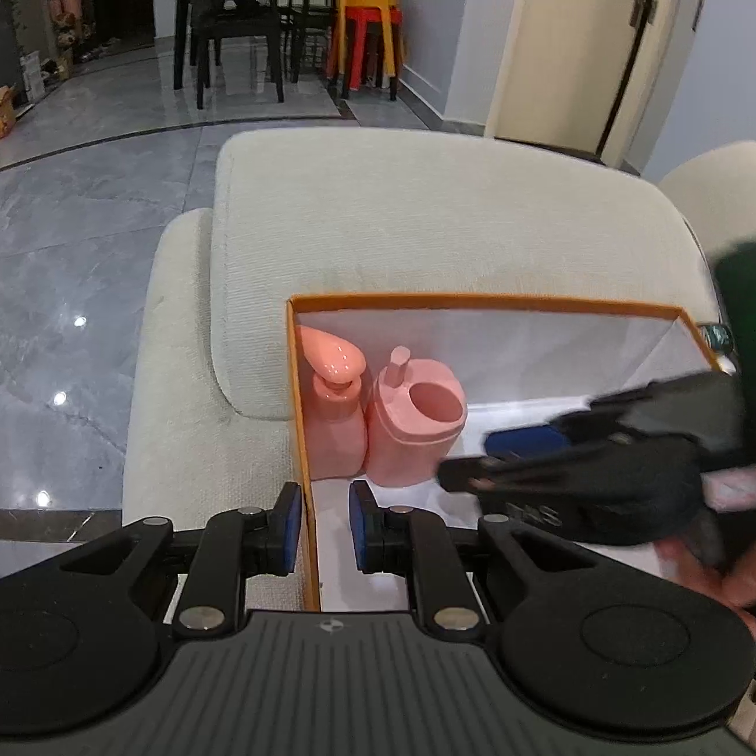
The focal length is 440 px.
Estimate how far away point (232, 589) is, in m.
0.07
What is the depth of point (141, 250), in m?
1.02
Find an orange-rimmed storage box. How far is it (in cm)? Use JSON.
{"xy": [527, 360], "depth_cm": 26.3}
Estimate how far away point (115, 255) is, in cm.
100.9
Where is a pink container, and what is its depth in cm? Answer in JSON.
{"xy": [417, 413], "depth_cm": 21.0}
